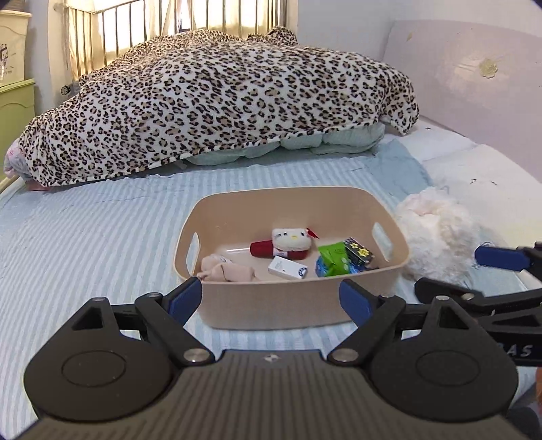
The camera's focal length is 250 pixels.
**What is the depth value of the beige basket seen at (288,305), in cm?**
Approximately 27.8 centimeters.

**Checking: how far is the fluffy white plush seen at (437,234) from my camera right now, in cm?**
Approximately 34.7 centimeters.

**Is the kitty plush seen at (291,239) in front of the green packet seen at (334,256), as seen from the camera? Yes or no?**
No.

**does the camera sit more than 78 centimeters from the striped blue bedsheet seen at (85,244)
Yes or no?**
No.

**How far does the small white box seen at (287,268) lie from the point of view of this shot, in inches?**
Approximately 16.1 inches.

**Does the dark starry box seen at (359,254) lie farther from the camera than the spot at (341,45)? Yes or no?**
No.

